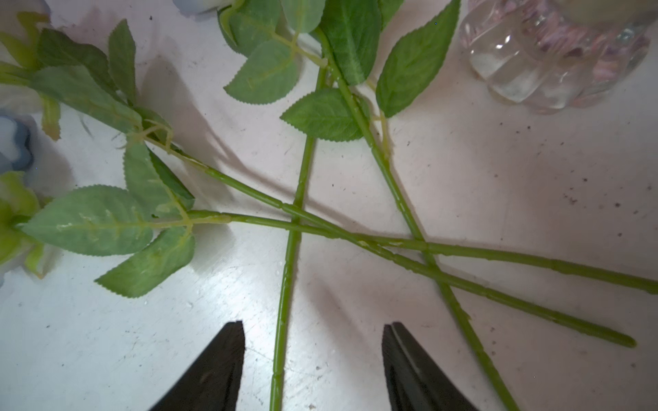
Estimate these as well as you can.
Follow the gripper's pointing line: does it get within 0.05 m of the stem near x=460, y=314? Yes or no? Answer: no
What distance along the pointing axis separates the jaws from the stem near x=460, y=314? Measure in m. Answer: 0.026 m
